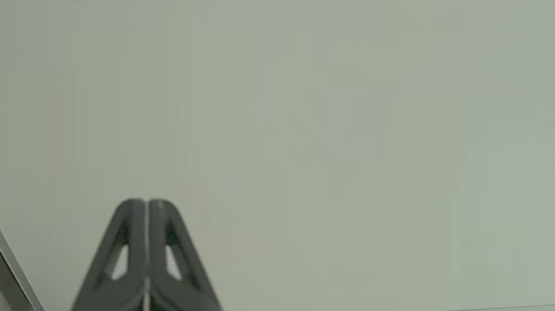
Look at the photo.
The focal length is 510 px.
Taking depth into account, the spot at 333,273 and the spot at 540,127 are 31.8 cm apart.
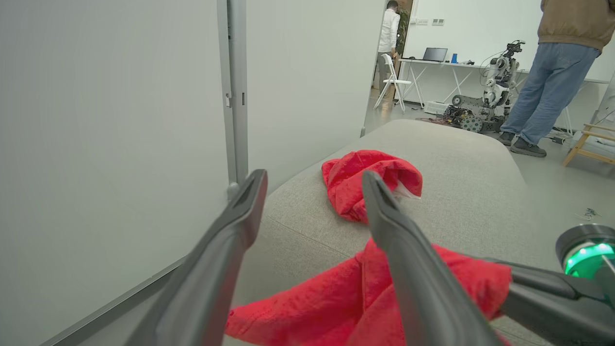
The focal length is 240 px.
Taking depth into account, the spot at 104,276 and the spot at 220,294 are 61.7 cm apart.
